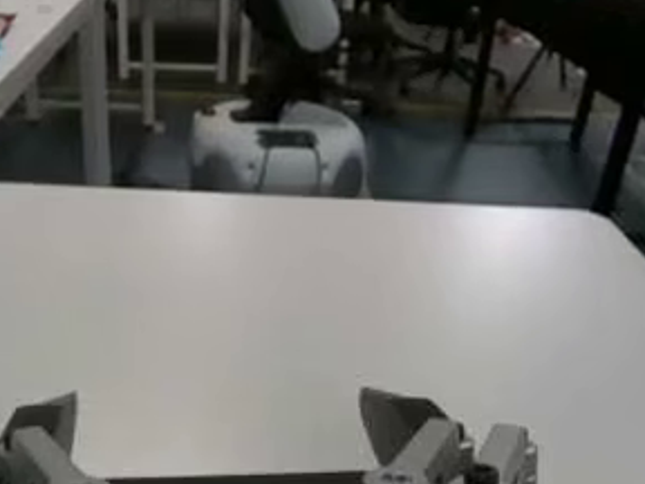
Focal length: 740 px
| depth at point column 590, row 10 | 2263 millimetres |
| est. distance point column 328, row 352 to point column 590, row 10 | 2102 millimetres |
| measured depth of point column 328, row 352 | 436 millimetres |
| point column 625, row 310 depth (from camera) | 513 millimetres |
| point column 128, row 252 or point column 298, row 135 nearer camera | point column 128, row 252 |
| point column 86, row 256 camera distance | 507 millimetres |
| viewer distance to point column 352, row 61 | 3911 millimetres |
